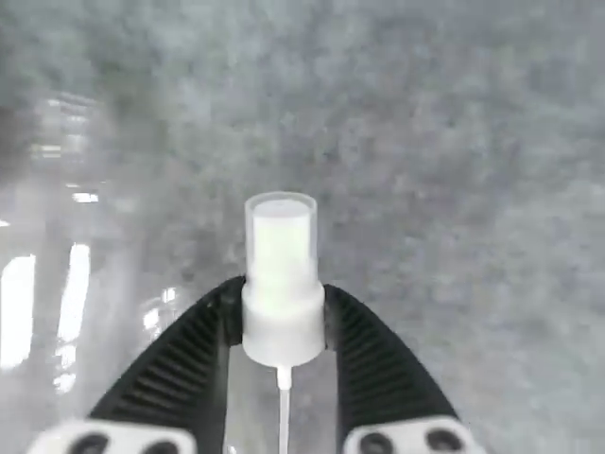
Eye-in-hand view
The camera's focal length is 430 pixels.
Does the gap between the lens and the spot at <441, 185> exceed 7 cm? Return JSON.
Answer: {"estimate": true}
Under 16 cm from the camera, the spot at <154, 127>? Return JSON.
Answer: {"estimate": true}
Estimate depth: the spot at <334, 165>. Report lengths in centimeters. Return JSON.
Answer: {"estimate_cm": 13.2}
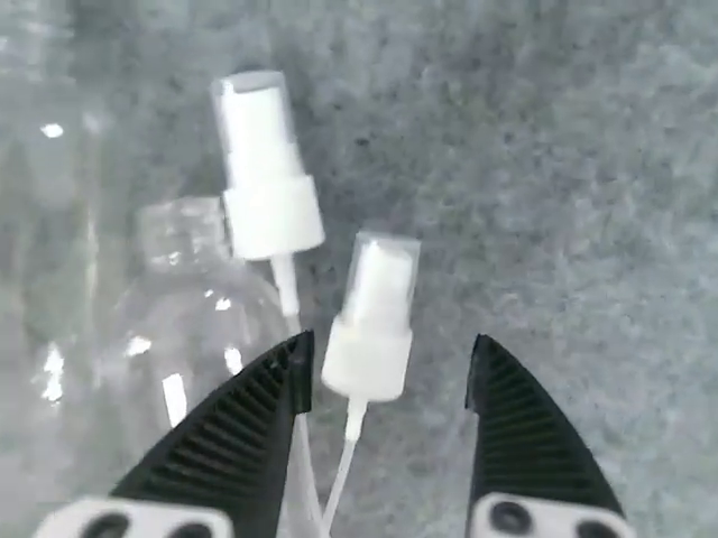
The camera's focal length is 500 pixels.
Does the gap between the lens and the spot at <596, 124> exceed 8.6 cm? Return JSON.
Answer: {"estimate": true}
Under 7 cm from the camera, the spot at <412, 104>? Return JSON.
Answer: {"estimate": false}
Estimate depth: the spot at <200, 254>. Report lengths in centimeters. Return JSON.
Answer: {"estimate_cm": 14.0}
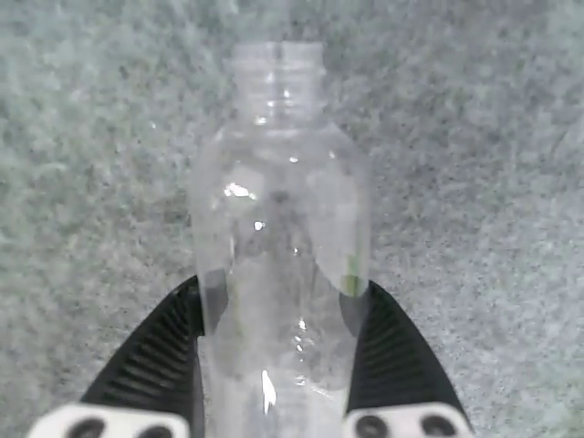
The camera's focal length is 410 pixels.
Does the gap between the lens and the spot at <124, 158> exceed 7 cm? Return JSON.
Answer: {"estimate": true}
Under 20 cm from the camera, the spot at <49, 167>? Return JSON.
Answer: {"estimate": true}
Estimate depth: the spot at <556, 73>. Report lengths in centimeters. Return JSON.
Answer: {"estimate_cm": 12.4}
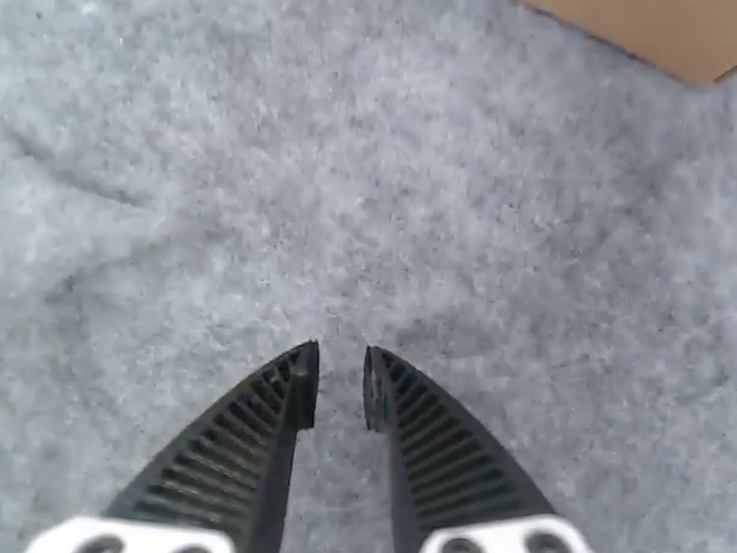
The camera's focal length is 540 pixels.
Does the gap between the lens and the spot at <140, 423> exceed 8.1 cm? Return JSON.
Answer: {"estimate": true}
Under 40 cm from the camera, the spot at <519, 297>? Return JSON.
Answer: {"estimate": true}
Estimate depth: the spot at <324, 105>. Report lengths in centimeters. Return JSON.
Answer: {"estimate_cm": 17.5}
